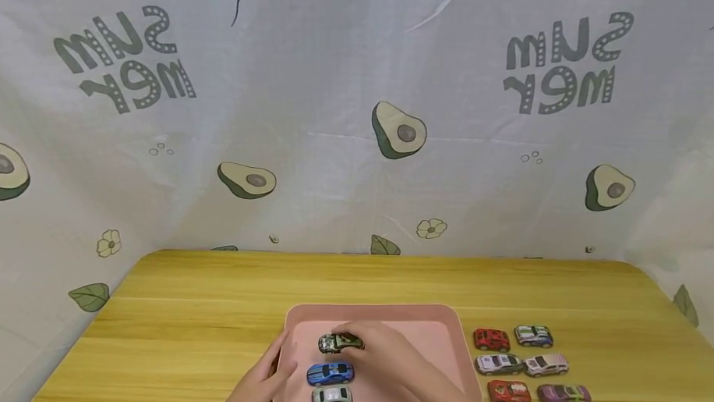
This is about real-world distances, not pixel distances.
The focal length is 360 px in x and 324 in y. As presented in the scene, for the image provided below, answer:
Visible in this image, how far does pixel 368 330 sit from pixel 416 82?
38.6cm

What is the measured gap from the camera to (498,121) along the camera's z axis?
567mm

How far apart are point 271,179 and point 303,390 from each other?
0.380 meters

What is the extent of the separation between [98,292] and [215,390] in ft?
0.984

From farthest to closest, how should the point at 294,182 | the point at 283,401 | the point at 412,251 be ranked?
the point at 412,251
the point at 294,182
the point at 283,401

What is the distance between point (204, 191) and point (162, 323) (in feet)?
0.827

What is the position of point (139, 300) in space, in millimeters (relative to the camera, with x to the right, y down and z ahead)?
(-375, 189, 609)

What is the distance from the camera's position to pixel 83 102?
48.7 centimetres

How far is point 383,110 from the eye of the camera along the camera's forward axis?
1.827 feet

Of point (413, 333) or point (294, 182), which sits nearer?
point (413, 333)

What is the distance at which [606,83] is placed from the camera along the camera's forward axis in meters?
0.526

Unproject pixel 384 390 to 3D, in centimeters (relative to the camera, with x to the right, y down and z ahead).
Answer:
(3.8, 29.3, 48.5)

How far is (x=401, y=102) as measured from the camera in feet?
1.808

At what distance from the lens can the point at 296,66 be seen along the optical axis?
522 mm

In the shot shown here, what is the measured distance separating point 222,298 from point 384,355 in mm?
323

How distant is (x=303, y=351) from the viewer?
533 millimetres

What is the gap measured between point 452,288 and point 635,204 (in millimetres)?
353

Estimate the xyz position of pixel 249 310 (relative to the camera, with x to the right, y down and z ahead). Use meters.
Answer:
(-0.180, 0.204, 0.595)

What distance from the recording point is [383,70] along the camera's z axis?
531mm

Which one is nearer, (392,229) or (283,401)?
(283,401)

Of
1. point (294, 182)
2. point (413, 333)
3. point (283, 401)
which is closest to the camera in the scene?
point (283, 401)

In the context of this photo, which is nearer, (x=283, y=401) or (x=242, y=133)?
(x=283, y=401)

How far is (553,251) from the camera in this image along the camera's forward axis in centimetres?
71.2
